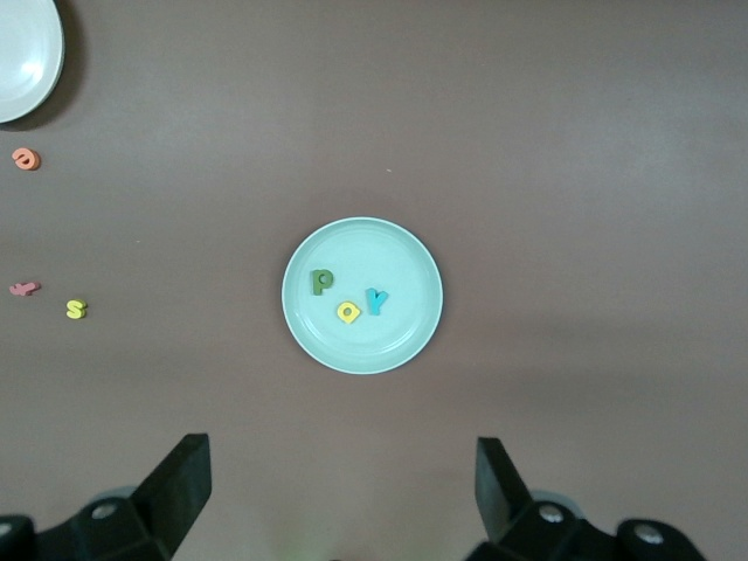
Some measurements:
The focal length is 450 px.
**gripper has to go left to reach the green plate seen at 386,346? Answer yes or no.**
no

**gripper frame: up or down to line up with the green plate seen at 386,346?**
It's down.

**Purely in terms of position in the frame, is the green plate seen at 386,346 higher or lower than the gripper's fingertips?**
The green plate seen at 386,346 is higher in the frame.

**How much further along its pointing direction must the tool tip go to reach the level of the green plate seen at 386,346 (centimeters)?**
42.0 centimeters from the fingertips.

